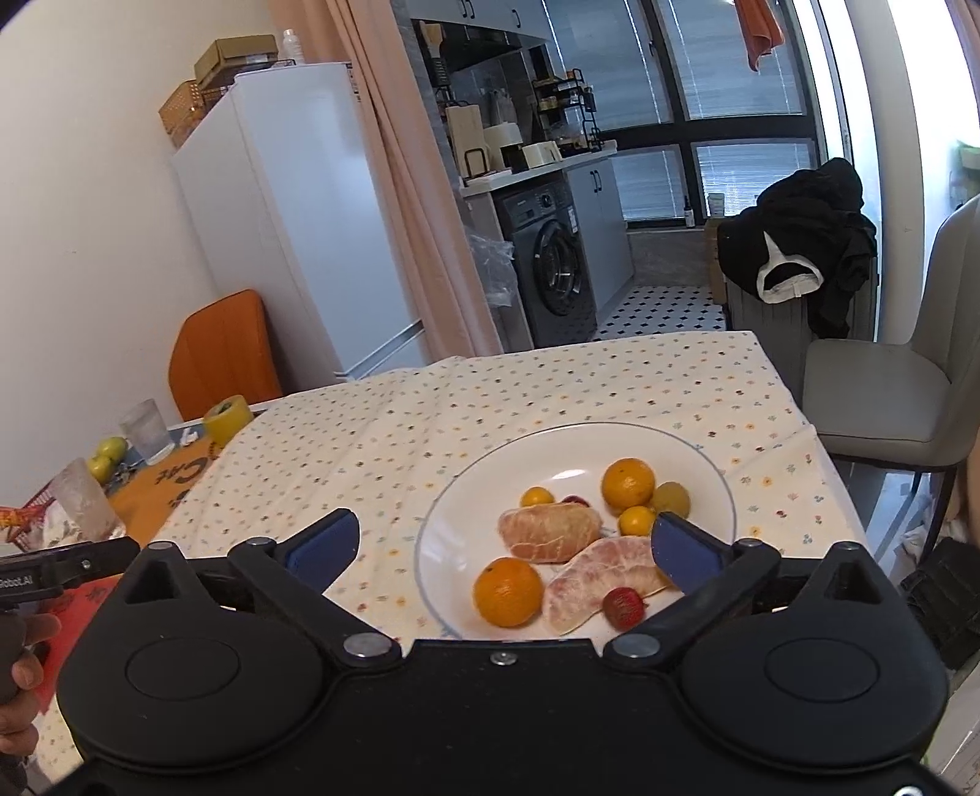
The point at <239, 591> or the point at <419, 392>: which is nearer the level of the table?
point at <419, 392>
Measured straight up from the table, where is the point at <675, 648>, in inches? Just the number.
7.1
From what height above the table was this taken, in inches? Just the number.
9.5
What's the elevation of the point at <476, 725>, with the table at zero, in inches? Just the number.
7.5
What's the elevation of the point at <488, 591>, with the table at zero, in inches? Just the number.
1.1
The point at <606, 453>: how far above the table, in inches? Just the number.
0.9
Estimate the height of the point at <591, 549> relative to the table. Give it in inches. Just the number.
0.9
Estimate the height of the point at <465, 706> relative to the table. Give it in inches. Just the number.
7.5
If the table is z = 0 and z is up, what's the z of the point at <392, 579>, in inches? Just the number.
0.0
